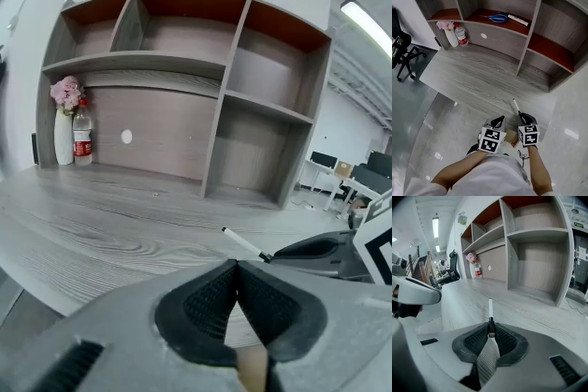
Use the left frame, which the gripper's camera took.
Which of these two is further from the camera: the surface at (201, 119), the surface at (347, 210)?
The surface at (347, 210)
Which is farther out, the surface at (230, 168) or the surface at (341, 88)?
The surface at (341, 88)
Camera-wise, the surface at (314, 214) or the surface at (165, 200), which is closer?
The surface at (165, 200)
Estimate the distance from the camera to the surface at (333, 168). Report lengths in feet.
6.1 ft
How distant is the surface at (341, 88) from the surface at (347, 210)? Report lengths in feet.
10.0 ft
